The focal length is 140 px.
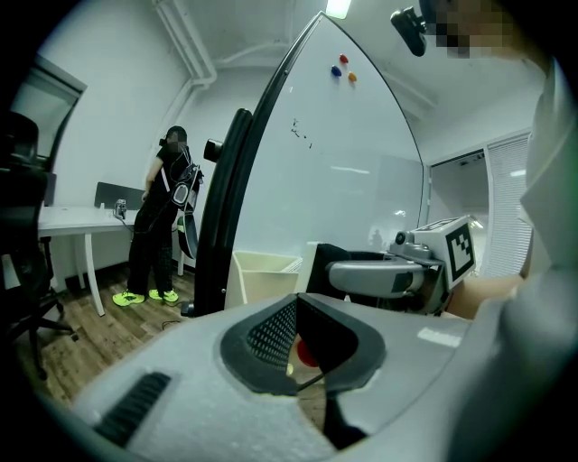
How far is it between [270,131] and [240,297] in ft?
0.644

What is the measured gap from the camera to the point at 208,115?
55.09 inches

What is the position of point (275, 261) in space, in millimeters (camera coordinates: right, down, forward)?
(-23, 46, 192)

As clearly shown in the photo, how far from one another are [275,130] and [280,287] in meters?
0.201

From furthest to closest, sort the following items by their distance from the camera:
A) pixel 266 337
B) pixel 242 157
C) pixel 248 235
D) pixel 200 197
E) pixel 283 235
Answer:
pixel 200 197 → pixel 283 235 → pixel 248 235 → pixel 242 157 → pixel 266 337

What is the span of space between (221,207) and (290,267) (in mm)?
122

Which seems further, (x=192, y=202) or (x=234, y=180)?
(x=192, y=202)

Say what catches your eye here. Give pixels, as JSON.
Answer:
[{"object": "person", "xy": [163, 217]}]

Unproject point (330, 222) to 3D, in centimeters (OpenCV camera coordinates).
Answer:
(7.4, -1.2, 24.7)

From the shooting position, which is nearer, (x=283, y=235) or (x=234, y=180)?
(x=234, y=180)

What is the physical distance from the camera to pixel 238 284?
0.359ft

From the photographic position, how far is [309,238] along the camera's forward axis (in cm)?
22.4

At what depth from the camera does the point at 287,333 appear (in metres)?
0.084

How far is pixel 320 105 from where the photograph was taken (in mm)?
189

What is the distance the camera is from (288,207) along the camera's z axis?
7.63 inches

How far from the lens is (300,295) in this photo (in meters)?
0.099

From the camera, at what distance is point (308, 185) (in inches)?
8.08

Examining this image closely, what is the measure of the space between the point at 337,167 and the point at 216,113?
2.206m
